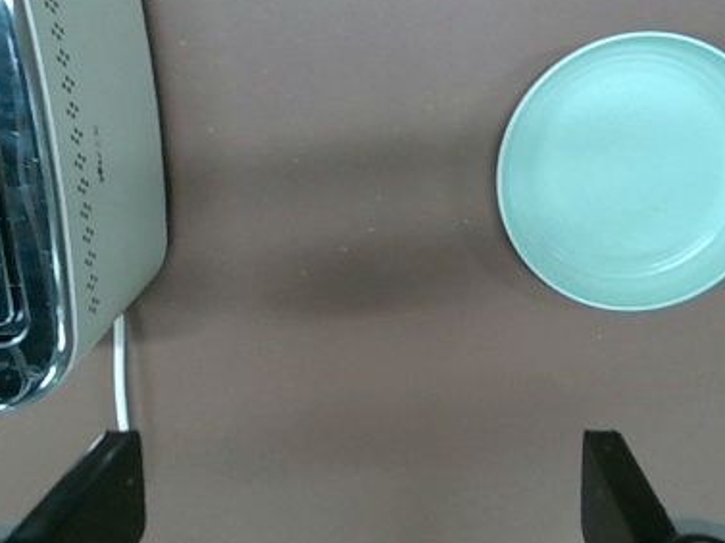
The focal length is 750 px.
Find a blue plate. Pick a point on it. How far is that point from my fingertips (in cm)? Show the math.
Where the fingertips would meet: at (365, 446), depth ≈ 16.4 cm
Blue plate: at (639, 176), depth ≈ 53.6 cm
Ahead = object depth - fingertip depth = 53.6 - 16.4 = 37.2 cm
Right of the fingertips ≈ 17.4 cm
Down from the fingertips ≈ -5.4 cm
Total distance = sqrt(ahead^2 + right^2 + down^2) = sqrt(37.2^2 + 17.4^2 + (-5.4)^2) = 41.4 cm
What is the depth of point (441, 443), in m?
0.58
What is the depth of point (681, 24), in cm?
51.8
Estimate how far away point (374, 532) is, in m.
0.60
